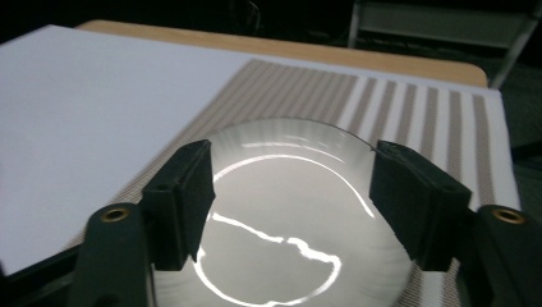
**Question:** Say how far the surface at (217, 256) is from the surface at (393, 211).
A: 20.6 cm
B: 31.0 cm
C: 13.7 cm
D: 46.5 cm
**Answer:** C

**Question:** What is the direct line distance between the surface at (45, 99) and the surface at (446, 146)?
A: 30.0 cm
B: 48.1 cm
**Answer:** B

**Question:** Kindly provide the distance between the surface at (175, 109) and the surface at (400, 276).
A: 17.7 cm
B: 27.9 cm
**Answer:** B

**Question:** Distance from camera: which is greater, the surface at (393, 211) or the surface at (217, 256)?
A: the surface at (393, 211)
B: the surface at (217, 256)
**Answer:** B

**Question:** What distance separates the surface at (400, 276) from the camera?
A: 17.2 cm
B: 8.5 cm
C: 4.2 cm
**Answer:** A

**Question:** Which sits further from the lens, the surface at (446, 146) or the surface at (45, 99)?
A: the surface at (45, 99)
B: the surface at (446, 146)
**Answer:** A

**Question:** Would you say the surface at (175, 109) lies more than 70 cm from where the camera is?
A: Yes
B: No
**Answer:** B

